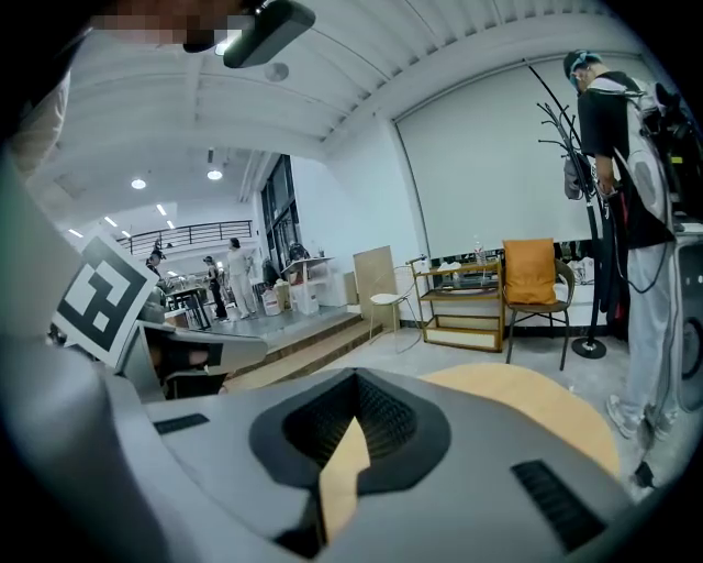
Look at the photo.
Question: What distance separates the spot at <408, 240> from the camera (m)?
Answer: 1.729 m or so.

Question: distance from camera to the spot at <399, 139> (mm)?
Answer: Maybe 1640 mm.

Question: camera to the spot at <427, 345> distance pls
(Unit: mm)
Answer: Around 1427 mm.

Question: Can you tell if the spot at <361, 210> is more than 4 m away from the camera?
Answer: No

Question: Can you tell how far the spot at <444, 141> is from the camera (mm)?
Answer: 1316 mm or so.

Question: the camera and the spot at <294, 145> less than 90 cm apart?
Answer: No

